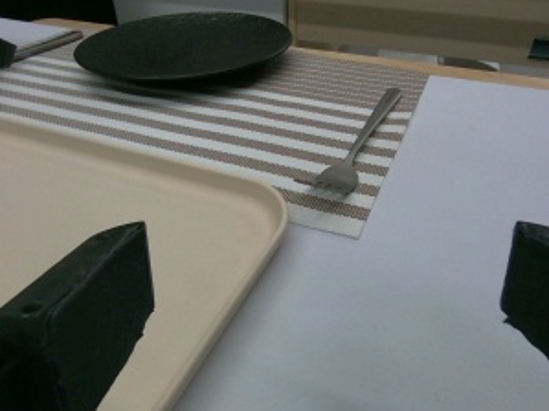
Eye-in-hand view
1. Is it the spot at (30, 255) or the fork near (369, 125) that's farther from the camera?
Options: the spot at (30, 255) | the fork near (369, 125)
the fork near (369, 125)
2. Is it the spot at (274, 153) or the spot at (0, 211) that's farther from the camera?
Options: the spot at (274, 153) | the spot at (0, 211)
the spot at (274, 153)
3. Is it the spot at (10, 140) or the spot at (83, 222) that's farther from the camera?
Options: the spot at (10, 140) | the spot at (83, 222)
the spot at (10, 140)
